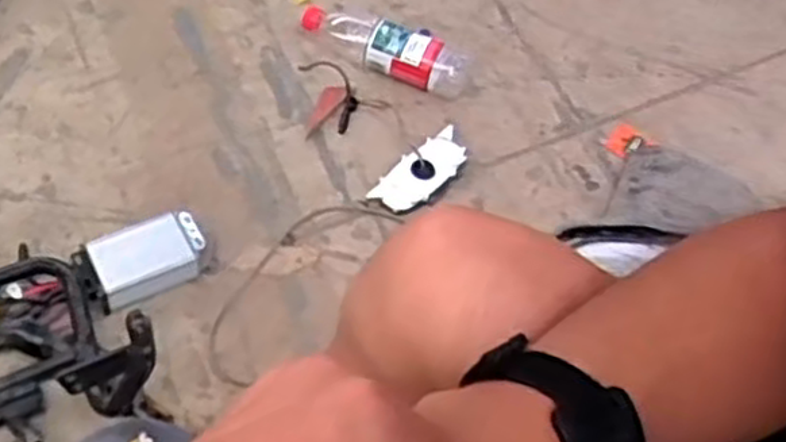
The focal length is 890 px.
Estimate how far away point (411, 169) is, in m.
1.030
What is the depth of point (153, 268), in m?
0.917
